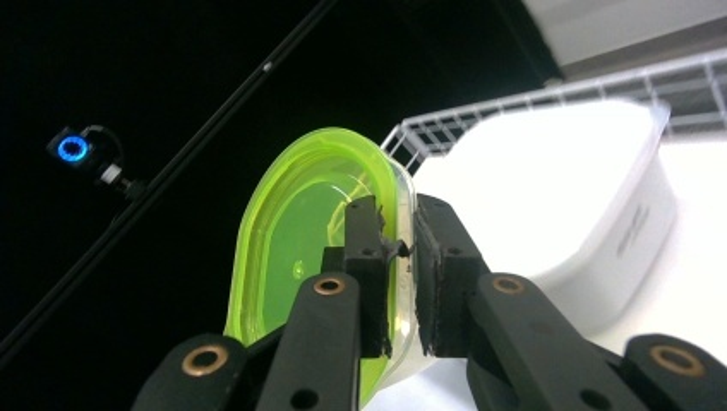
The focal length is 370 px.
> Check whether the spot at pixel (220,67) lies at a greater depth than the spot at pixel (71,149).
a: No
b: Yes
b: Yes
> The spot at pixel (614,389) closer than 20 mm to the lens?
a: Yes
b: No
b: No
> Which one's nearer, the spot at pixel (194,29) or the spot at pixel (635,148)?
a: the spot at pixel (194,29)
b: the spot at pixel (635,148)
b: the spot at pixel (635,148)
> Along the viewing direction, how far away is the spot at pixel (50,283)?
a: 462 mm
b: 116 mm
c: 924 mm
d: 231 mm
c: 924 mm
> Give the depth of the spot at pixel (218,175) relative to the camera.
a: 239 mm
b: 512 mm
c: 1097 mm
c: 1097 mm
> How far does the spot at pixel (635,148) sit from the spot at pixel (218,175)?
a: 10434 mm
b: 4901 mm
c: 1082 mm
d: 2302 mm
c: 1082 mm
